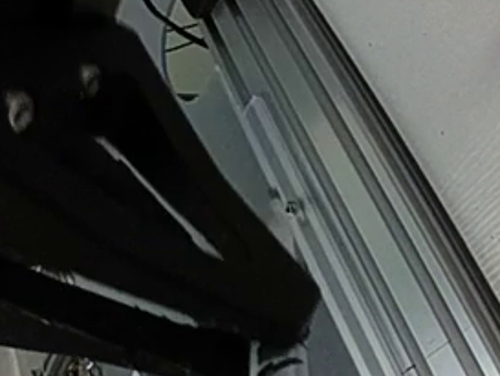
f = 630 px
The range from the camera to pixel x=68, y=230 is four inches.
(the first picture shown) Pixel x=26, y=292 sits four inches from the camera.
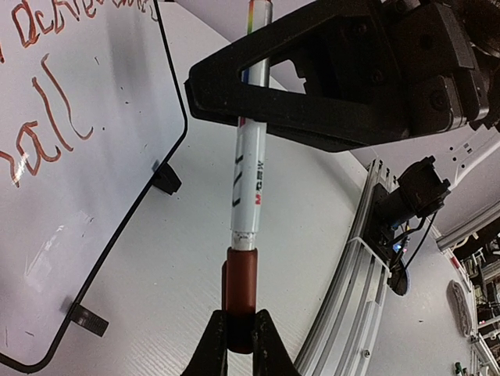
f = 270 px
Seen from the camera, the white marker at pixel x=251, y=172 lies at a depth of three inches.
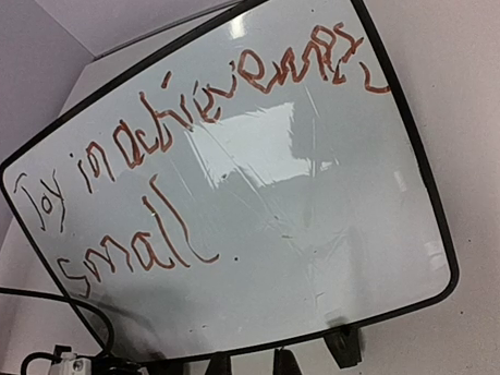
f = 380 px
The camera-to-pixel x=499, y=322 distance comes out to eight inches.
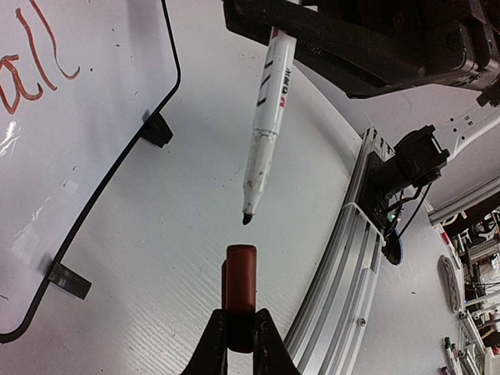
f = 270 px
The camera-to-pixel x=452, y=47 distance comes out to three inches.
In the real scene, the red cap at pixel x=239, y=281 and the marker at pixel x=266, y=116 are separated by two inches, point to point.
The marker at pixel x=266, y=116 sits three inches from the camera.
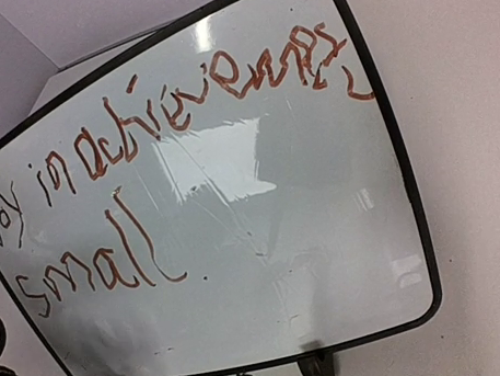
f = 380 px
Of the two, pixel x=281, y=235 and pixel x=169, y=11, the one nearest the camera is pixel x=281, y=235.
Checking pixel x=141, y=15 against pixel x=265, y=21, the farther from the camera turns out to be pixel x=141, y=15.
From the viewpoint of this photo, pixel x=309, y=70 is seven inches away.
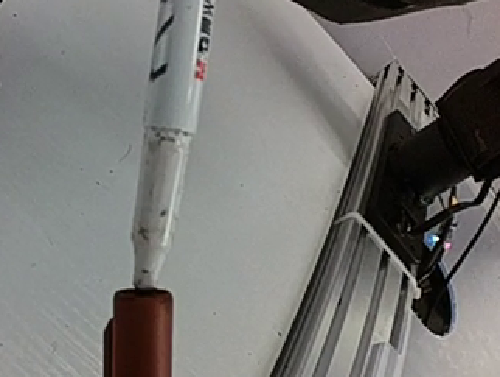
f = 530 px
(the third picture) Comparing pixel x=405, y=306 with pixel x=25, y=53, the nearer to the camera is pixel x=405, y=306.
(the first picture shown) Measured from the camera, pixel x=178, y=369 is four inches away.
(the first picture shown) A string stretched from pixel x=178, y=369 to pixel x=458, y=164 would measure nine inches.
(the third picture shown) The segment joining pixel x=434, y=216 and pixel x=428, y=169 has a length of one inch.
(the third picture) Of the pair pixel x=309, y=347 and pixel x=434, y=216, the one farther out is pixel x=309, y=347.
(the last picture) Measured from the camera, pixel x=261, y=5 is twenty inches away.
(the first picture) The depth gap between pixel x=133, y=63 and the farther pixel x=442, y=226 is seven inches.
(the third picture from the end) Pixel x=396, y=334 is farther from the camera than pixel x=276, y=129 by nine inches.
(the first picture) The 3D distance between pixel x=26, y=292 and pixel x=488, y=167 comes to nine inches.
